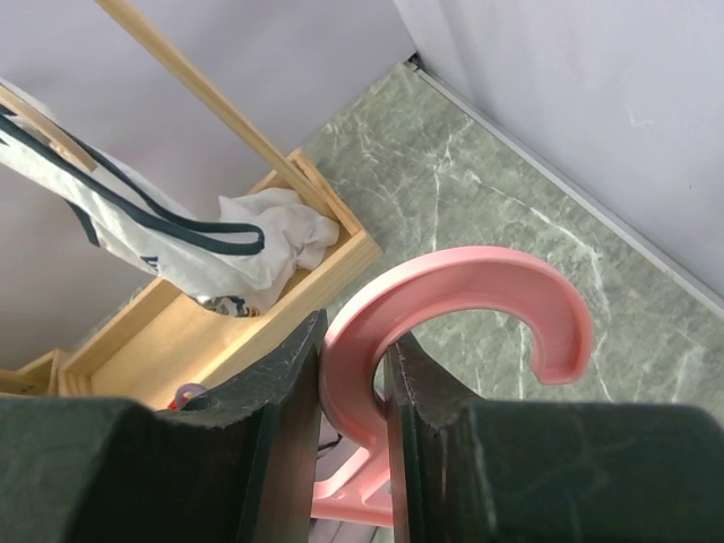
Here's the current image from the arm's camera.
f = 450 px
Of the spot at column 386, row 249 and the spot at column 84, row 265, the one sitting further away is the spot at column 84, row 265.
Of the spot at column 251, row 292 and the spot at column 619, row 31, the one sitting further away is the spot at column 251, row 292.
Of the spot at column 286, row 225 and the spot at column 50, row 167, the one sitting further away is the spot at column 286, row 225.
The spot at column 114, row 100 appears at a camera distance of 62 cm.
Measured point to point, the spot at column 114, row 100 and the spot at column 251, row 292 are 34 cm apart.
